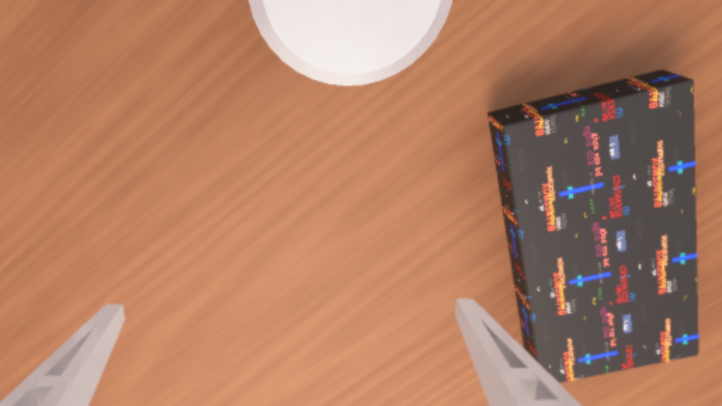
### Should the end effector go left or right so it's aligned with the box seen at (603,224)?
right

### How far is point (493,156) from the end effector fingertips? Use centimeters.
20.2

### What's the camera's distance to the box seen at (603,224)? Use centimeters.
27.7

